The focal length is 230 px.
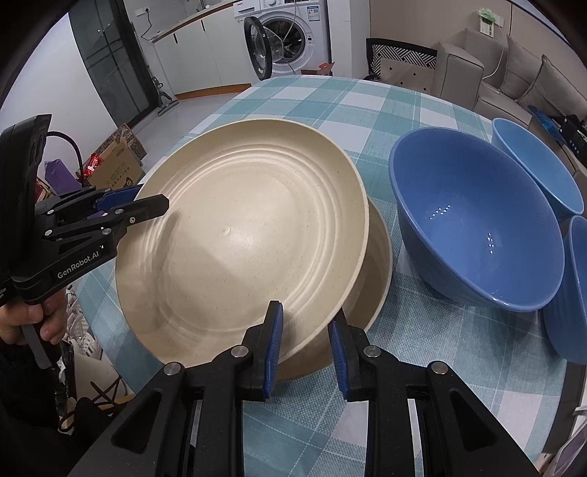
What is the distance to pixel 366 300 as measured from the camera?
151 mm

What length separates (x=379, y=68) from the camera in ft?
4.114

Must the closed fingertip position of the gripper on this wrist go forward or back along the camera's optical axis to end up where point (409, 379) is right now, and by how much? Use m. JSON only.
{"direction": "back", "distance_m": 0.065}

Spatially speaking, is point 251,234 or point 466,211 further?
point 466,211

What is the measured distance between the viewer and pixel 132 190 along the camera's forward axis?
15.6 cm

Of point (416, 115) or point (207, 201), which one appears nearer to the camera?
point (207, 201)

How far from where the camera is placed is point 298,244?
0.497 feet

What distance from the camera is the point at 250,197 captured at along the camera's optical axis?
171 millimetres

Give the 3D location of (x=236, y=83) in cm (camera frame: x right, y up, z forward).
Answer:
(-58.3, 145.8, 145.3)

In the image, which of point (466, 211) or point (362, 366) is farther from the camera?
point (466, 211)

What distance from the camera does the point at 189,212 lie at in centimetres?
17.6

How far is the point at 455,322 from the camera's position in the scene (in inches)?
6.23

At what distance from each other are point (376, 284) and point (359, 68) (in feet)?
5.358

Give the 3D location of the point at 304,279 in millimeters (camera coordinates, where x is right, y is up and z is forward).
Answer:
(0, -16, 141)

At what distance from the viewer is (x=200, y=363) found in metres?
0.121

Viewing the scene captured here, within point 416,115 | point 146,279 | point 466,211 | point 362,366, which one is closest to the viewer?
point 362,366

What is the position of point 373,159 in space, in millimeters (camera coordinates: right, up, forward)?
(88, 122, 262)

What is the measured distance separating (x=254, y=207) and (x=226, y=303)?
2.91 inches

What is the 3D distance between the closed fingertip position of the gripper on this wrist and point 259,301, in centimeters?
3.4

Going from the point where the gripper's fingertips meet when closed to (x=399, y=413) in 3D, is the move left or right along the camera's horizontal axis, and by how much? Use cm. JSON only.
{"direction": "right", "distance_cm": 2.5}

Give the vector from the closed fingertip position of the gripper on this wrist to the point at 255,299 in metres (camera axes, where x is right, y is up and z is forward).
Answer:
(-0.034, 0.006, 0.016)

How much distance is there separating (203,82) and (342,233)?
2.333 meters

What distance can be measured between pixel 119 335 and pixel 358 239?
26.8cm

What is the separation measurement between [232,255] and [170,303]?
6.4 cm

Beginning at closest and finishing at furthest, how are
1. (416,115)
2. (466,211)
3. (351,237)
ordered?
(351,237), (466,211), (416,115)

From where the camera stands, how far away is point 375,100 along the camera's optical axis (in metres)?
0.352

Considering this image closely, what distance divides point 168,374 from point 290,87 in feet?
1.820
